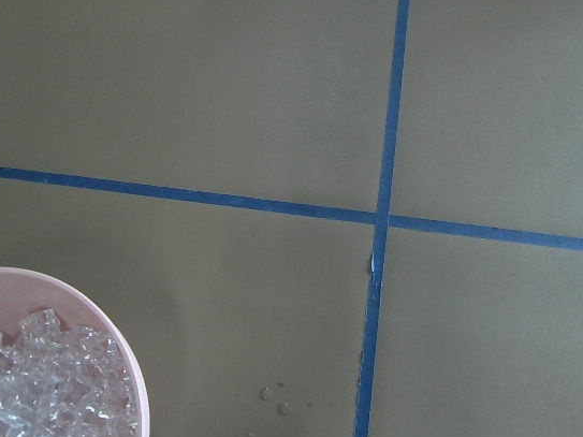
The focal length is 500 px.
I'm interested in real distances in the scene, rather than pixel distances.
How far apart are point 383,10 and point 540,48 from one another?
14.4 centimetres

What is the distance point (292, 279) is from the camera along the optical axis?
1.297 feet

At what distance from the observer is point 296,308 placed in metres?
0.388

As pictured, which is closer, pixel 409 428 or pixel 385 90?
pixel 409 428

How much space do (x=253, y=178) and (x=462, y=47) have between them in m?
0.223

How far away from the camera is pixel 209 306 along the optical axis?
1.281 feet

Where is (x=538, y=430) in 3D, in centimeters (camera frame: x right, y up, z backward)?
(17.7, -15.2, -35.9)

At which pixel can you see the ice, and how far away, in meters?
(28, 405), 0.327 meters

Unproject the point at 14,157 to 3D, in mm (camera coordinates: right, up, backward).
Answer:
(-246, 54, -434)

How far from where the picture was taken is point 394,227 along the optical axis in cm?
40.6

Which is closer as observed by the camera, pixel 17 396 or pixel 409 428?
pixel 17 396

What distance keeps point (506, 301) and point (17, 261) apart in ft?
1.294

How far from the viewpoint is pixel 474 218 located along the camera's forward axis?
0.407 m

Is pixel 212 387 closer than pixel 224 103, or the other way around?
pixel 212 387

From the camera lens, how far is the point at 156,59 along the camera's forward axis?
1.508 ft

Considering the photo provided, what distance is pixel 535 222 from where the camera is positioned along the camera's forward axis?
405 millimetres

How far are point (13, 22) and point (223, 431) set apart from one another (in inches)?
16.86

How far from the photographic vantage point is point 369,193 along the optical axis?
415 millimetres
